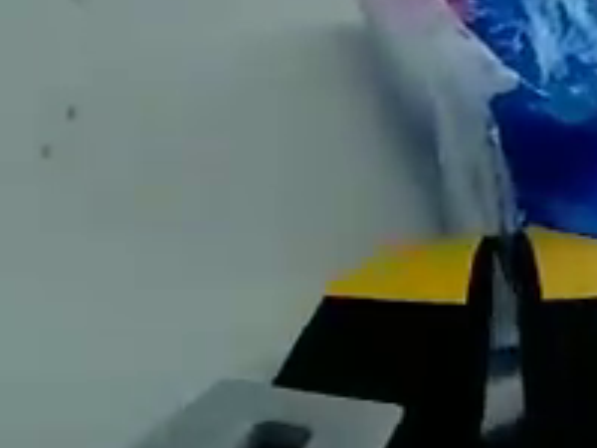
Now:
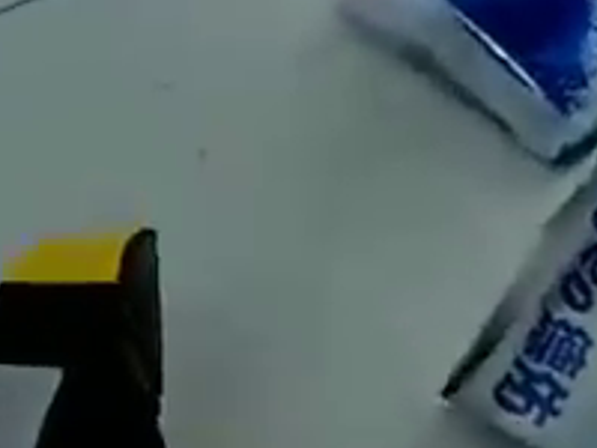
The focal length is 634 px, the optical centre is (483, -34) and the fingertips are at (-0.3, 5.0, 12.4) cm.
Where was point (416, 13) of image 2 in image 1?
[446, 78]
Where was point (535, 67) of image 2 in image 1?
[531, 211]
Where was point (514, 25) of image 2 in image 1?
[541, 154]
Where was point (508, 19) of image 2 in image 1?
[539, 145]
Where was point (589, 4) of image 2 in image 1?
out of view
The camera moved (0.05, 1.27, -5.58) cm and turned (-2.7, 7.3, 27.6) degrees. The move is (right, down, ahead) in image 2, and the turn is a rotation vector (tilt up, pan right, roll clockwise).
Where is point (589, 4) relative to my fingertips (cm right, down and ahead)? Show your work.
Match in image 1: out of view, so can't triangulate
Depth: about 24.8 cm
Right of the camera = (x - centre x) * depth / focal length = (589 - 483) * 24.8 / 634 = 4.1 cm
Down from the camera = (y - centre y) * depth / focal length = (4 - (-34)) * 24.8 / 634 = 1.5 cm
From the fingertips = (right, down, depth) - fingertips = (4.1, 1.5, 24.8) - (-0.3, 5.0, 12.4) = (4.4, -3.5, 12.4) cm
Is that point where the fingertips would close? no
